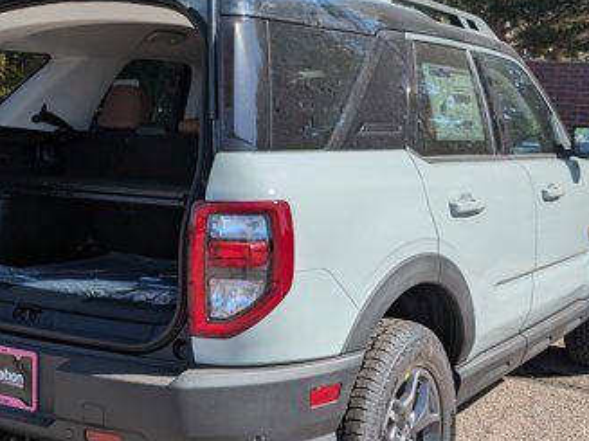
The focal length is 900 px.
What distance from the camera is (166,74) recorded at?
13.3 ft

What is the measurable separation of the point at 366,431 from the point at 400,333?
1.15 ft

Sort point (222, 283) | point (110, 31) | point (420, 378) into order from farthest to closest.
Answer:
point (110, 31), point (420, 378), point (222, 283)

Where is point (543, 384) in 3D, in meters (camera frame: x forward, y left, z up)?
(4.95, -1.33, -0.88)

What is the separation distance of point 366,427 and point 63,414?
2.94 ft

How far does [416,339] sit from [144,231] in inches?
59.6

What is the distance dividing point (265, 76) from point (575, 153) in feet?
8.03

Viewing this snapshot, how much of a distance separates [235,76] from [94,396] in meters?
1.01

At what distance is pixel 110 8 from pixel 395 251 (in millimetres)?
1294

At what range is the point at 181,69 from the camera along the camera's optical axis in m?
4.05

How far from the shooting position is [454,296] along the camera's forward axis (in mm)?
3256

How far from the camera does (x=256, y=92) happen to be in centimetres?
265

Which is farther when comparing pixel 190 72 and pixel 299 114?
pixel 190 72

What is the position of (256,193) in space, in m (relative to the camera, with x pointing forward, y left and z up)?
(2.48, 0.11, 0.08)

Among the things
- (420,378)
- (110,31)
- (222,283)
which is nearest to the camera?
(222,283)

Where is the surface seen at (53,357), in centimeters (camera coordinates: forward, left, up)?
(269, 72, -41)

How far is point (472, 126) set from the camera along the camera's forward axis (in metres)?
3.68

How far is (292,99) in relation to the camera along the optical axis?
9.06 ft

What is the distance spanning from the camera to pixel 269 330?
251cm

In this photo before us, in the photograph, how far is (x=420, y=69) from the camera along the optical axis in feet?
11.1

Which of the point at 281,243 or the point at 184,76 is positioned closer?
the point at 281,243

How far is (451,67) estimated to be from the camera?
11.9 feet
